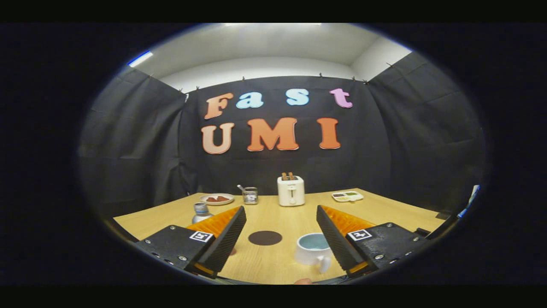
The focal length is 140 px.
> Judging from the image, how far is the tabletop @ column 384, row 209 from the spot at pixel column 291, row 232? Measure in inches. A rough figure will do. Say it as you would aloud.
sixteen inches
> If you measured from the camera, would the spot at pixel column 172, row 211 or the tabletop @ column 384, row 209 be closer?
the tabletop @ column 384, row 209
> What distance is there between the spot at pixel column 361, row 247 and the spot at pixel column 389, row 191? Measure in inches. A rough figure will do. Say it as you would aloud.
forty-six inches
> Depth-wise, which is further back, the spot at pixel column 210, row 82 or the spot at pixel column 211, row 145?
the spot at pixel column 210, row 82
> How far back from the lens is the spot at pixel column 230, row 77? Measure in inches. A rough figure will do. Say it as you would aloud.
forty-eight inches
